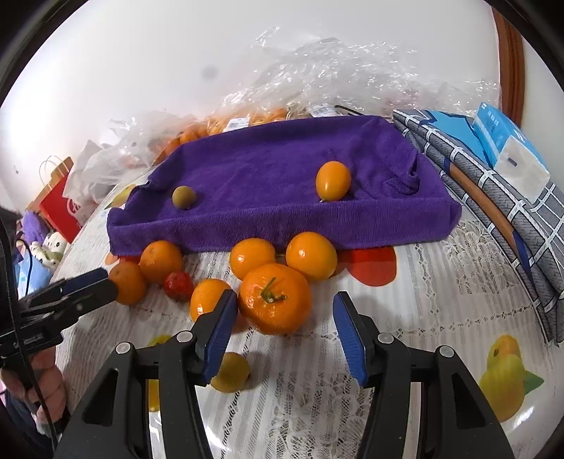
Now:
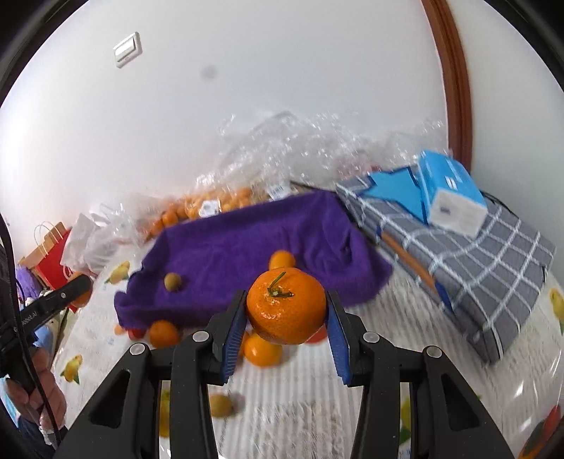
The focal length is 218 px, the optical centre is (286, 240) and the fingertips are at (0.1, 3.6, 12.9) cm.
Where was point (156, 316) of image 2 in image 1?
[158, 237]
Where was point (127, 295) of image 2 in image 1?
[124, 212]
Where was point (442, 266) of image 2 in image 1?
[522, 213]
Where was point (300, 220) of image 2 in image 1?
[349, 141]
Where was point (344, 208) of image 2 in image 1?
[402, 136]
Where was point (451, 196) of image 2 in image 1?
[521, 147]
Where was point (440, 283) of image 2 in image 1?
[519, 233]
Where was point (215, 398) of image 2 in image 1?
[228, 362]
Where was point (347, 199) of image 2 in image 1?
[405, 127]
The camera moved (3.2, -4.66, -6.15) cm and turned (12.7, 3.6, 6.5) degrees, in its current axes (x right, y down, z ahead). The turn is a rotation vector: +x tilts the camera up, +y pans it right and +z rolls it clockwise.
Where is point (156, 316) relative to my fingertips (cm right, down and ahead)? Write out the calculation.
Match in image 1: (158, 237)
Lens distortion: too large to triangulate
Depth by eye ≈ 22.3 cm
Right of the camera ≈ -16.1 cm
Down from the camera ≈ 9.4 cm
From the fingertips = (right, down, depth) - fingertips = (-16.1, 9.4, 22.3) - (0.1, 3.6, 12.9) = (-16.2, 5.8, 9.4) cm
Is that point where the fingertips would close? no
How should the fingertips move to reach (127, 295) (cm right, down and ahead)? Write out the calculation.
Match in image 1: (124, 212)
Lens distortion: too large to triangulate
Depth by eye ≈ 24.5 cm
Right of the camera ≈ -22.9 cm
Down from the camera ≈ 8.0 cm
From the fingertips = (right, down, depth) - fingertips = (-22.9, 8.0, 24.5) - (0.1, 3.6, 12.9) = (-23.0, 4.4, 11.6) cm
Is that point where the fingertips would close? no
